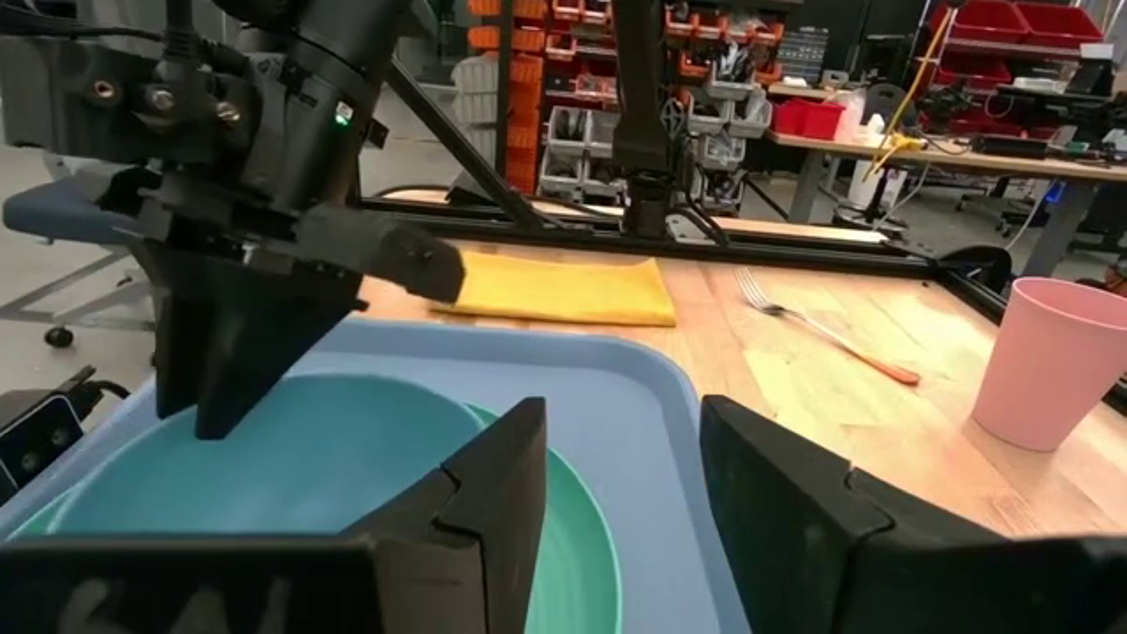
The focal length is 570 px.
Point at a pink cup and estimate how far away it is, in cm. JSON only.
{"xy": [1059, 360], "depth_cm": 37.2}
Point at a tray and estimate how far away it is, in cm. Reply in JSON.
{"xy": [624, 407], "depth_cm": 40.5}
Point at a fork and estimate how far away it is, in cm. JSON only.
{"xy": [749, 287], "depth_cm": 61.6}
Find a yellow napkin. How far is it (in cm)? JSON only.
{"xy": [525, 289], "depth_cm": 54.5}
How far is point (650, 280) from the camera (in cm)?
58.2
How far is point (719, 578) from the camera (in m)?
0.278
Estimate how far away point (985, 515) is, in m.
0.342
